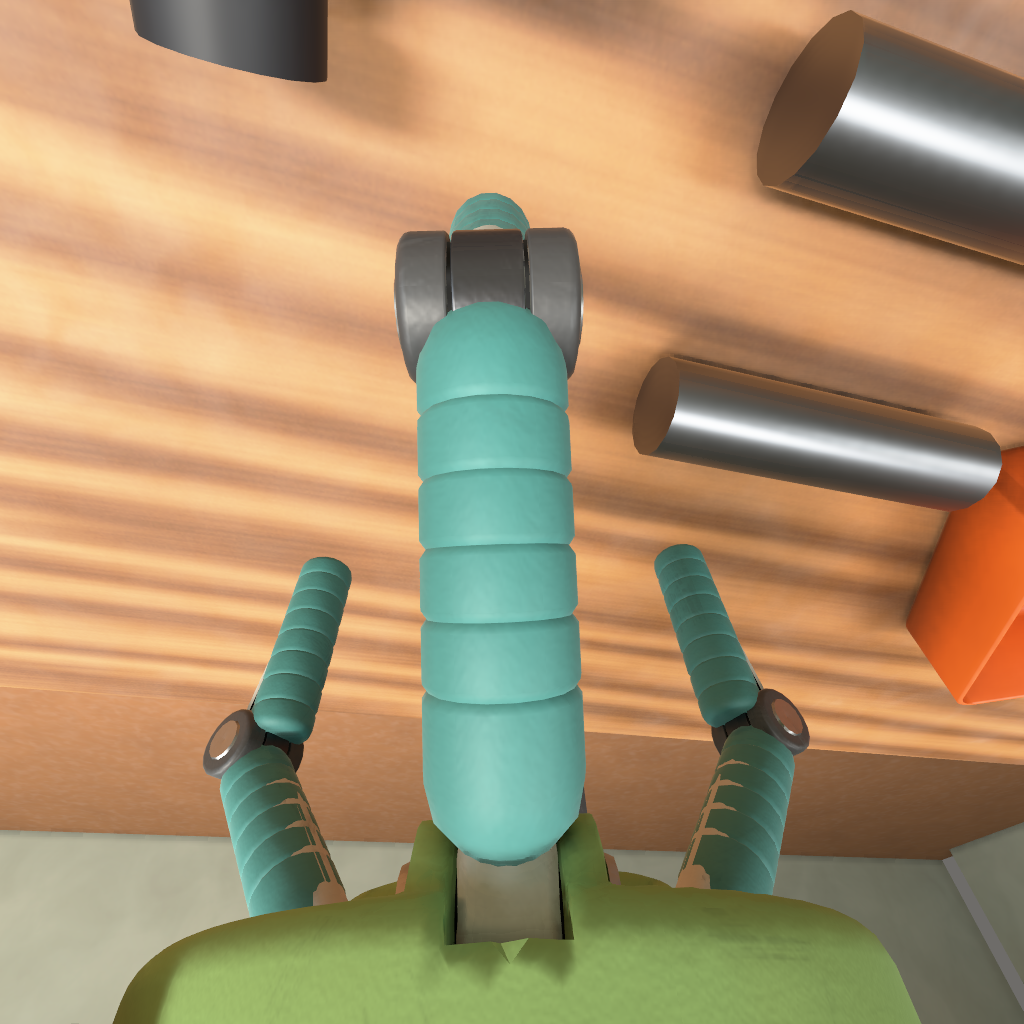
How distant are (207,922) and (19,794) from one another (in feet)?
3.988

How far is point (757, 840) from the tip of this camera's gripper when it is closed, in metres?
0.088

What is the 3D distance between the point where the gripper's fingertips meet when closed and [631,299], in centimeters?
11.7

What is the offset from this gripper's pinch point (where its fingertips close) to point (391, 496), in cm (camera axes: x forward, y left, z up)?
(14.0, 5.9, 0.1)

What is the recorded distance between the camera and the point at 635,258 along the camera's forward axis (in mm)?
196

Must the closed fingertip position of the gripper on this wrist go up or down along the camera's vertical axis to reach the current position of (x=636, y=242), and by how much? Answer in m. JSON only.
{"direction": "up", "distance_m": 0.091}

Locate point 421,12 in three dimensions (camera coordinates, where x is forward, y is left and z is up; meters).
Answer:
(0.149, 0.025, 0.141)

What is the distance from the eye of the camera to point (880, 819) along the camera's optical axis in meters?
3.502

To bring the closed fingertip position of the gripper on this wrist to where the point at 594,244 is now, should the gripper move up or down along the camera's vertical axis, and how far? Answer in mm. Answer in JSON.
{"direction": "up", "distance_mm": 91}

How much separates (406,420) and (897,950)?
547.4 centimetres

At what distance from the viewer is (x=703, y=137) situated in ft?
0.561

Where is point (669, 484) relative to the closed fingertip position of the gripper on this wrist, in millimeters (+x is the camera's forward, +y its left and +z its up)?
(141, -85, 7)

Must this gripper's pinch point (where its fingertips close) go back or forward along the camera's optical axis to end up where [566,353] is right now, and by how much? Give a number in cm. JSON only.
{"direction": "back", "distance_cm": 8.5}

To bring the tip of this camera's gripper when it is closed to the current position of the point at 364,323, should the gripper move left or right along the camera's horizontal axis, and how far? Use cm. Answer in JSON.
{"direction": "left", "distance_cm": 5.6}

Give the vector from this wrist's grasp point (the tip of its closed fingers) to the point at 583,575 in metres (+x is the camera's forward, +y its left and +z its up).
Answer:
(0.189, -0.047, -0.045)

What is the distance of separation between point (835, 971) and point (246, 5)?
169 mm

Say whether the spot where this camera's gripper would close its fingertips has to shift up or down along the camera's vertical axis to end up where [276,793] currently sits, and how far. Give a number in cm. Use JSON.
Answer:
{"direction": "down", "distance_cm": 6.0}

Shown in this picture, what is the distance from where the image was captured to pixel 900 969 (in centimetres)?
366.2

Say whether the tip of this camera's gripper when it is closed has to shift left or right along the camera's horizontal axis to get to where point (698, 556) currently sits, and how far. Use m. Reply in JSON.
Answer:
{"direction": "right", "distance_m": 0.054}

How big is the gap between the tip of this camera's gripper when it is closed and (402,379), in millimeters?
115
